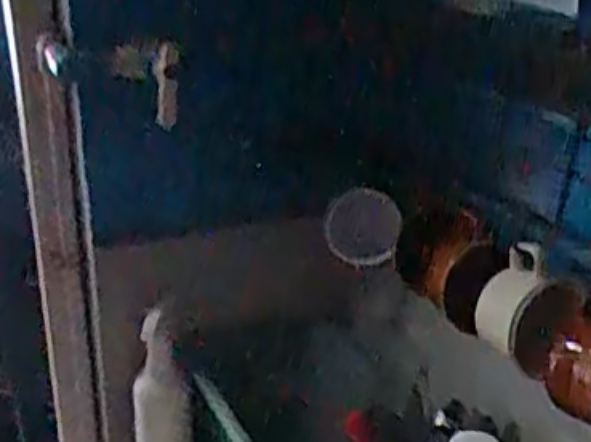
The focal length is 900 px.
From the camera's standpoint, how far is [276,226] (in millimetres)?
908

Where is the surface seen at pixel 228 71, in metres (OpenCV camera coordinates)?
(-0.062, -0.137, 0.831)

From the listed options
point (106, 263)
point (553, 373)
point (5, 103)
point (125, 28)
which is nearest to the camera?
point (553, 373)

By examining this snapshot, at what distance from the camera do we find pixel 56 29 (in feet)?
3.120

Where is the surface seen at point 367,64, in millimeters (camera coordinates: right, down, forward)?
(52, -113, 656)

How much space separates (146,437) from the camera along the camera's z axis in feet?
3.458

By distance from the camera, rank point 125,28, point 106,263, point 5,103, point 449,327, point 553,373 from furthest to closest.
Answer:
point 5,103 > point 106,263 > point 125,28 > point 449,327 > point 553,373

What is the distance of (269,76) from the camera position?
0.788m

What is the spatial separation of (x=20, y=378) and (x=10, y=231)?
11.94 inches

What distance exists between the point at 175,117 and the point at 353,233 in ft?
0.715

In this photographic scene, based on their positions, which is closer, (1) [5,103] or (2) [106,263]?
(2) [106,263]

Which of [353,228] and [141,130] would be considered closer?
[353,228]

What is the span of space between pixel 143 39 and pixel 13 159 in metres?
1.032

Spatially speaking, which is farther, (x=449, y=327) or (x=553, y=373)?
(x=449, y=327)

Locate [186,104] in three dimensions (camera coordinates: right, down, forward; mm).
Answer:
(-111, -118, 920)

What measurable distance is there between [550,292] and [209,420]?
416 millimetres

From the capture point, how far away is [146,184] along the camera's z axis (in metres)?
0.978

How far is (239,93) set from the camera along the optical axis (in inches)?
33.26

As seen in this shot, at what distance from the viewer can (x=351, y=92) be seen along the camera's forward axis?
728 mm

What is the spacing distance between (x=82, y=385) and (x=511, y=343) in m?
0.572

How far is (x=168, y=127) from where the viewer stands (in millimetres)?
922

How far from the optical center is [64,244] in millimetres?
1051

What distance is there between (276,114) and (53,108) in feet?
0.957
